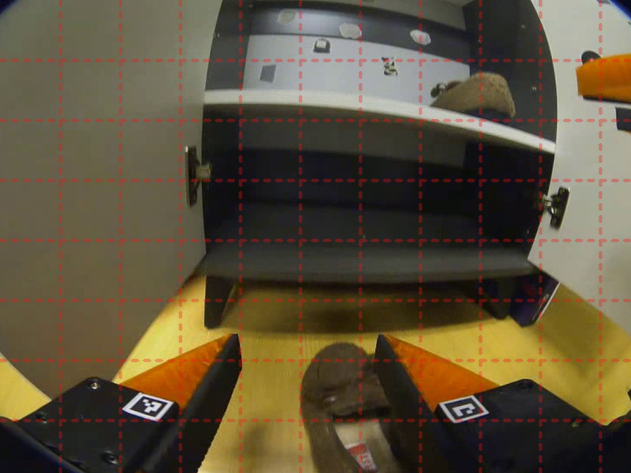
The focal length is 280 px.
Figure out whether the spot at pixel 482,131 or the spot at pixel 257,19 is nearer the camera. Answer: The spot at pixel 482,131
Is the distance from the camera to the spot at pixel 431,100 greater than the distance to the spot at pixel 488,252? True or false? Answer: True
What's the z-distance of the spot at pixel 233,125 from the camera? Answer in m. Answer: Roughly 0.370m
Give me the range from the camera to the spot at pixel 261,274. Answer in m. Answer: Roughly 0.263m
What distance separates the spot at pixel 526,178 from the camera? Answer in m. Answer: Roughly 0.302m
